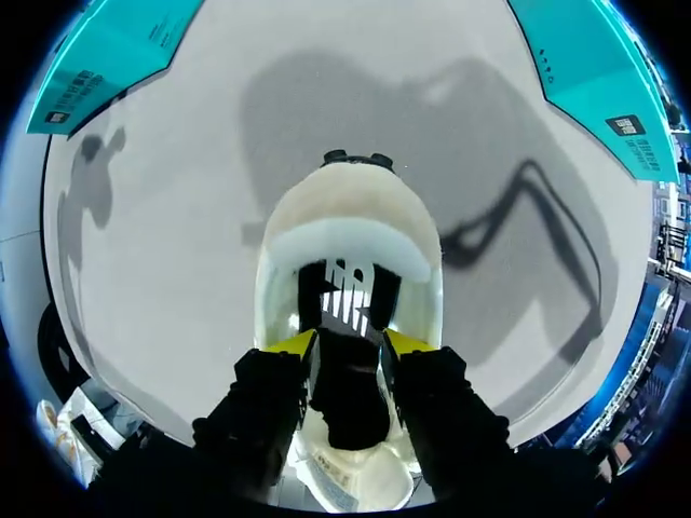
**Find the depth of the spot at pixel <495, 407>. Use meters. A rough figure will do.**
0.21

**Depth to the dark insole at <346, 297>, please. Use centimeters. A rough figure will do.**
13

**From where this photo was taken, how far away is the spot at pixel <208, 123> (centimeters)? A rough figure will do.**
15

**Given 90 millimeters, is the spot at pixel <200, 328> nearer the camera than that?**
No

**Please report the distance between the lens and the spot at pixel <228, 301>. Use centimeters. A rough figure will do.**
17

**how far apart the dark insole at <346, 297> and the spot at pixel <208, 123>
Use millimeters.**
179

